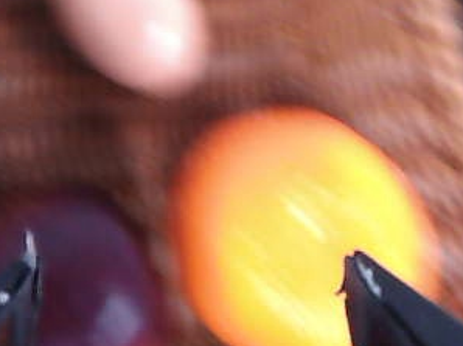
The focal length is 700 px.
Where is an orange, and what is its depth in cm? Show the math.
Position in the image: (281, 191)
Edge pixels: (217, 335), (373, 146)
Size in pixels = sqrt((373 - 217)**2 + (335 - 146)**2) = 245 px
Physical size ~ 7.4 cm
Depth = focal length * physical size / size in pixels = 700 * 7.4 / 245 = 21.1 cm
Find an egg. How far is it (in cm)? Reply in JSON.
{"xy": [126, 6], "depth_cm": 22.7}
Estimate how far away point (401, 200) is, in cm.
21.3
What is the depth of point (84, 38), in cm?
23.3
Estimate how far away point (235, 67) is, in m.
0.276
